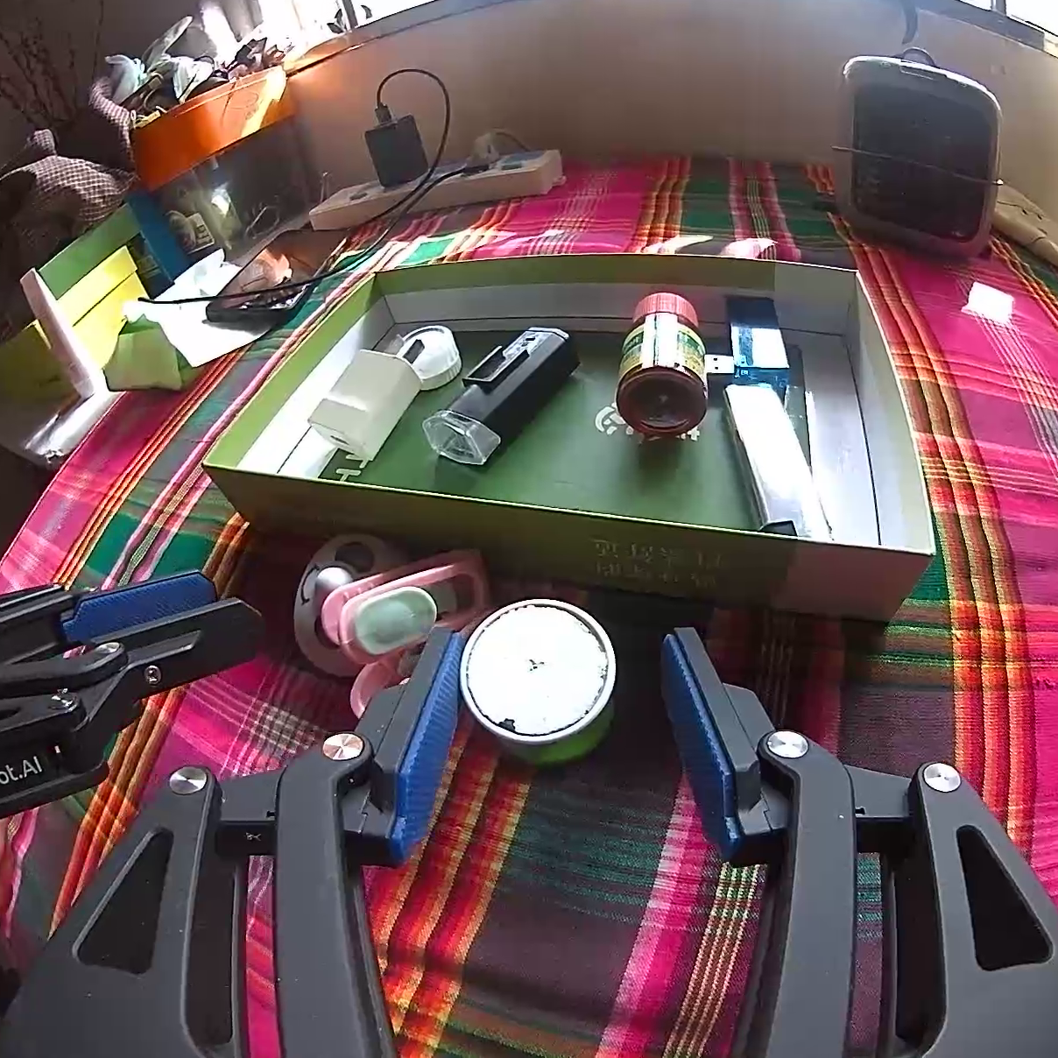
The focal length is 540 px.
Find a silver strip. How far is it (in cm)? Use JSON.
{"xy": [772, 446], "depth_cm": 16.8}
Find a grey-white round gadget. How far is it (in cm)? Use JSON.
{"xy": [331, 579], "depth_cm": 14.4}
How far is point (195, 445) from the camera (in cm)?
25.6
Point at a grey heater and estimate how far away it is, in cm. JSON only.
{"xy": [921, 152], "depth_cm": 22.6}
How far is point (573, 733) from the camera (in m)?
0.107
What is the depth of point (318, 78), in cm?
46.2
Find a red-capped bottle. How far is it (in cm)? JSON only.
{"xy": [663, 371], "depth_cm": 17.1}
